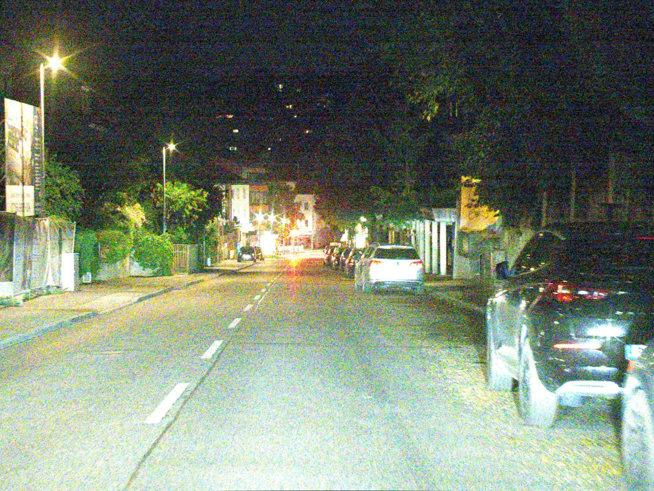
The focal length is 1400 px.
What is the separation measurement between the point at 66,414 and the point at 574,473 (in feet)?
15.9

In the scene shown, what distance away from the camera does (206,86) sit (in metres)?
72.5

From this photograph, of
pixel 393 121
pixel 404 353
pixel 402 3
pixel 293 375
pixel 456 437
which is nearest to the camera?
pixel 456 437

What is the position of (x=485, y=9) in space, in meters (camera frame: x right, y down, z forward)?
(2.69, -3.96, 23.70)

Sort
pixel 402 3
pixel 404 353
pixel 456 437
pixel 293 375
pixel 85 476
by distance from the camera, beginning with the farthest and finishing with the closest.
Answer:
1. pixel 402 3
2. pixel 404 353
3. pixel 293 375
4. pixel 456 437
5. pixel 85 476

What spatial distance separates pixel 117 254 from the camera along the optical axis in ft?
180

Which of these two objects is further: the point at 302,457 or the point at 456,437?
the point at 456,437

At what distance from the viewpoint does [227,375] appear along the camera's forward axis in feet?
49.8

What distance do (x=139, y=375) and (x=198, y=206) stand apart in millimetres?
53914

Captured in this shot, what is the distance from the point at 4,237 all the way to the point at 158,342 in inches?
369

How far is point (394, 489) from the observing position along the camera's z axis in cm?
828

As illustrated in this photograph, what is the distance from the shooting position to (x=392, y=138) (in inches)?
2517

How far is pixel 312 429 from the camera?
10879 mm

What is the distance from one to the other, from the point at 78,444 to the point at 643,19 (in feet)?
38.2

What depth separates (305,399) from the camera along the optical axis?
12.9m

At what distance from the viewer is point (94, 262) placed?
1819 inches

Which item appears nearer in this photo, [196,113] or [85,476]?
[85,476]

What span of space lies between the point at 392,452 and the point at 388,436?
799 millimetres

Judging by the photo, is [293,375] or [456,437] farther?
[293,375]

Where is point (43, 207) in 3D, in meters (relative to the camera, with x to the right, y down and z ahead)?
(-7.59, -1.01, 37.54)

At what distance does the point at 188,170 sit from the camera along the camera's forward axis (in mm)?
79248

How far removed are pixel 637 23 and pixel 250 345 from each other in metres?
6.75

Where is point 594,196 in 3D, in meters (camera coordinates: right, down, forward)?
(5.85, -1.06, 30.72)
